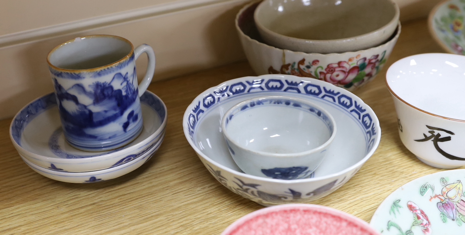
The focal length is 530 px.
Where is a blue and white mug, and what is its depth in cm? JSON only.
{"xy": [99, 90], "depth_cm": 37.5}
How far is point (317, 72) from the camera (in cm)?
43.8
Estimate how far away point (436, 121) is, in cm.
37.9
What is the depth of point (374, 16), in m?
0.497
